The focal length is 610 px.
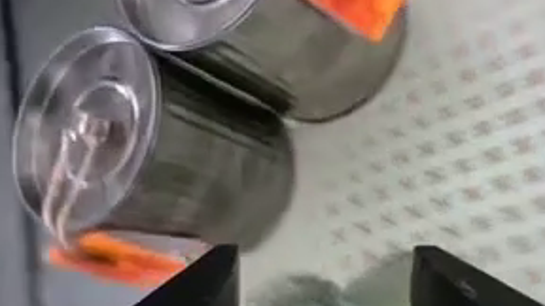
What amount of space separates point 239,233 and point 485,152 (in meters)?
0.102

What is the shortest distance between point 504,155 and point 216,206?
0.352 feet

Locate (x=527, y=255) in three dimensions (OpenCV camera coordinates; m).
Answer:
(0.087, 0.035, 0.210)

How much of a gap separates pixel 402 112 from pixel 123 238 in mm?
119

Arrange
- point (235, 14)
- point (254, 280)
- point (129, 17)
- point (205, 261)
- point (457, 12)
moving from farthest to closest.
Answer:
1. point (254, 280)
2. point (457, 12)
3. point (129, 17)
4. point (235, 14)
5. point (205, 261)

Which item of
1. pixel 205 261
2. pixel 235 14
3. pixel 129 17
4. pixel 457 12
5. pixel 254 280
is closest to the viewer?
pixel 205 261

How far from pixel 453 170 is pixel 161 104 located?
0.363 ft

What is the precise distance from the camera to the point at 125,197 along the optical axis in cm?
20.3

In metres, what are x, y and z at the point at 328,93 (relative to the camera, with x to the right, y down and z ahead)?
(0.022, -0.024, 0.246)

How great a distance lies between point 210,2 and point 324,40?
0.136 feet

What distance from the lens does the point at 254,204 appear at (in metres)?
0.249

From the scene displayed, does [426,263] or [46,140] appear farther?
[46,140]

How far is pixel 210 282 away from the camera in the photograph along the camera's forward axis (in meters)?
0.087

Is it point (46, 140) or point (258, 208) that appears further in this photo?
point (258, 208)

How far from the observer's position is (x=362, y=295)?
0.767 feet

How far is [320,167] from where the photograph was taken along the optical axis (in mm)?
264

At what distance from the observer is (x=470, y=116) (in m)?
0.233

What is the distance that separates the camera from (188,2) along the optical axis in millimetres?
205

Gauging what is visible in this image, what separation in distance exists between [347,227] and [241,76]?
0.251 feet

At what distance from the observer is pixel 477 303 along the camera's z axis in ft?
0.264

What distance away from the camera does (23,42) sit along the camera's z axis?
220.3 cm

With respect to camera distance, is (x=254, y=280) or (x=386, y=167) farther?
(x=254, y=280)

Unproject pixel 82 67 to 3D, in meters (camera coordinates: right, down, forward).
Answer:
(-0.071, -0.032, 0.227)
